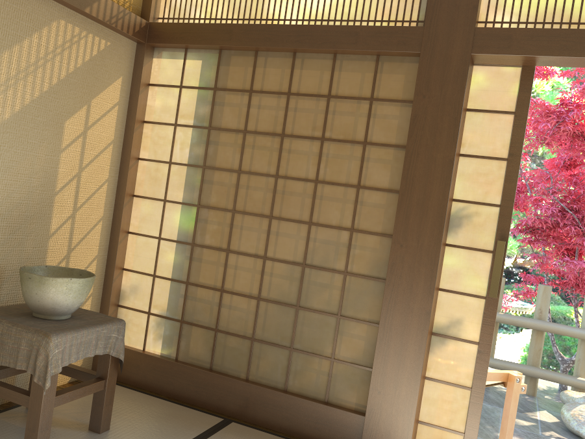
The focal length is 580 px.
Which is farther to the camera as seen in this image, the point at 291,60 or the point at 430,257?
the point at 291,60

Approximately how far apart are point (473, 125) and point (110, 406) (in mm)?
2463

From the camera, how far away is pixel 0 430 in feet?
9.24

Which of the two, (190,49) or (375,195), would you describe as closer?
(375,195)

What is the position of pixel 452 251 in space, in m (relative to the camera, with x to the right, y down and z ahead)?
(0.88, 0.18, 3.19)

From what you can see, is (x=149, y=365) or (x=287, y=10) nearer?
(x=287, y=10)

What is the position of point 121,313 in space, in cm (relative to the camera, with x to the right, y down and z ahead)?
(-116, 63, 386)

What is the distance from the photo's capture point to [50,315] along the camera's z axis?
276cm

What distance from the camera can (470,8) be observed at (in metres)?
3.00

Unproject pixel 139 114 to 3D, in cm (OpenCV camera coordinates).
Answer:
(-101, -69, 378)

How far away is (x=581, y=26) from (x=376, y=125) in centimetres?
111

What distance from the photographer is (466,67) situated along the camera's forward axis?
2998 mm

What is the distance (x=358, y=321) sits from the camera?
3258mm

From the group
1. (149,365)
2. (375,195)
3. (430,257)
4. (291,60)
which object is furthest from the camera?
(149,365)

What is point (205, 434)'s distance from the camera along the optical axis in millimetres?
3149

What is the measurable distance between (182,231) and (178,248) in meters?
0.11

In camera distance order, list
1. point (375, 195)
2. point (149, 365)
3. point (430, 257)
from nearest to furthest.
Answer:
1. point (430, 257)
2. point (375, 195)
3. point (149, 365)

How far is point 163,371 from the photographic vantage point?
3664 millimetres

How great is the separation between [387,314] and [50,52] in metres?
2.32

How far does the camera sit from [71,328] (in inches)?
105

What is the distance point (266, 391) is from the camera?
11.2ft

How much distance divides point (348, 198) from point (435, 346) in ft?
3.12

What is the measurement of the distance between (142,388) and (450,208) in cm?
224
